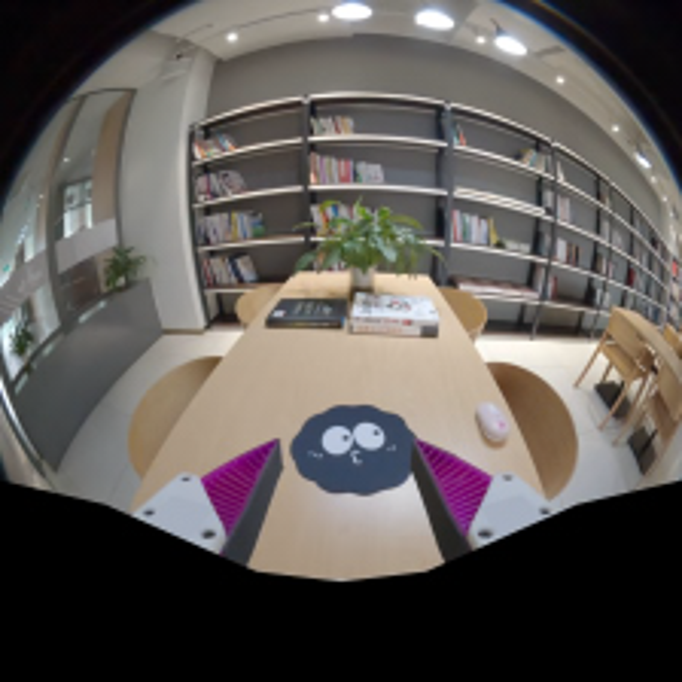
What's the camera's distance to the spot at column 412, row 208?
2.1 metres.
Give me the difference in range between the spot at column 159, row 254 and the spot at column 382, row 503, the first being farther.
Looks like 1.7 metres.
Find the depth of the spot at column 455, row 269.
About 2.3 metres from the camera.
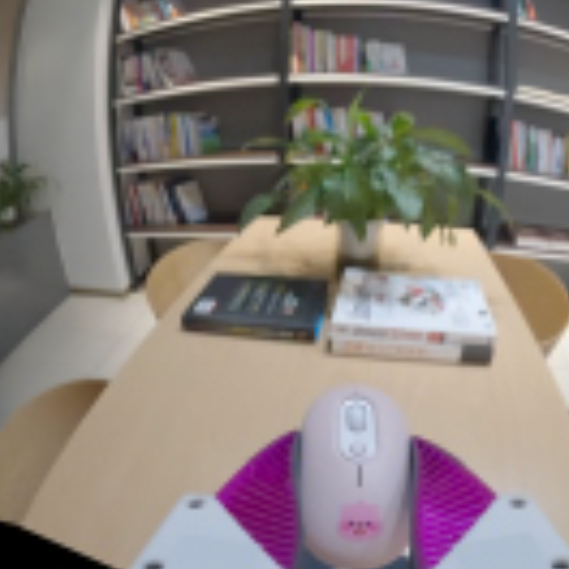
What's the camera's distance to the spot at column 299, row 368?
0.6 metres.
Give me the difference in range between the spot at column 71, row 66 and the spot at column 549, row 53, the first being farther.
Looks like 0.3 metres.
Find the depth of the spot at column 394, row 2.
About 1.4 metres from the camera.
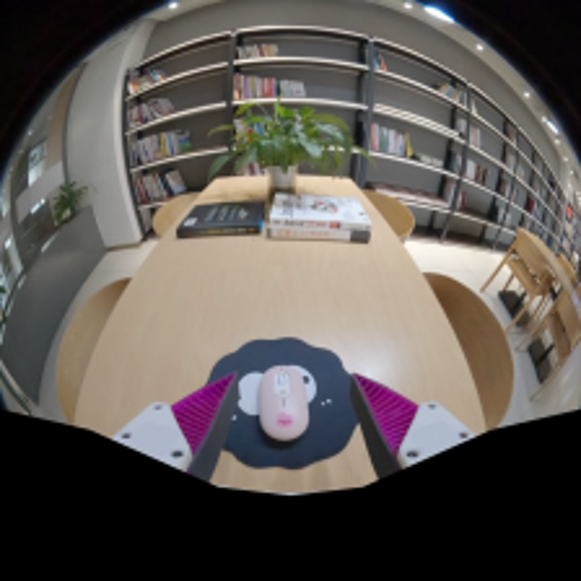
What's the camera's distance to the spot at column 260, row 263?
0.5 metres.
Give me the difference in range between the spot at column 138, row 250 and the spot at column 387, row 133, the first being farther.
Looks like 0.5 metres.
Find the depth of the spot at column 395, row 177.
About 2.0 metres from the camera.
